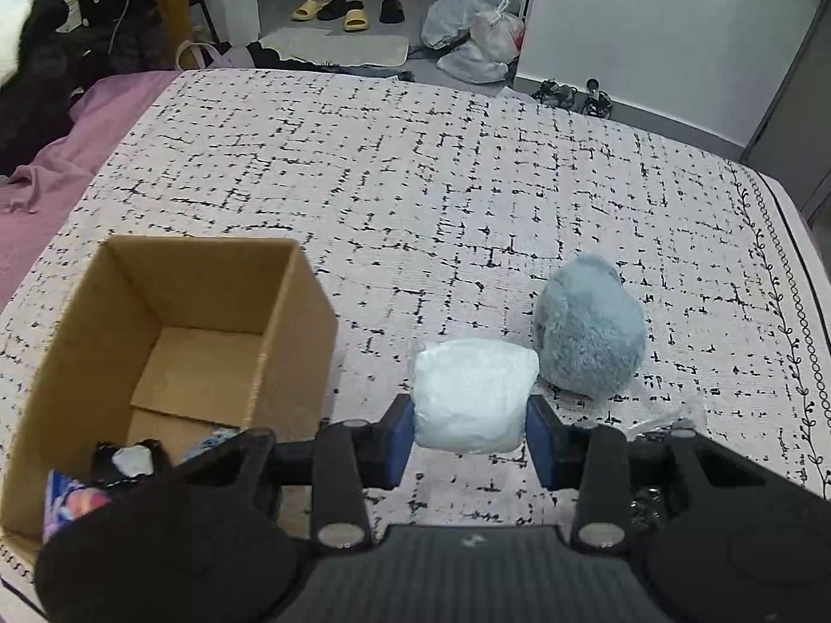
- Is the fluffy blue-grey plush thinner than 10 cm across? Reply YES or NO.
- YES.
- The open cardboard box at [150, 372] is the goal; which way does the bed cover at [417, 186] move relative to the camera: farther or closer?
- Closer.
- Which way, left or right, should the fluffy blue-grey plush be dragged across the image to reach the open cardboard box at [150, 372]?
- Left.
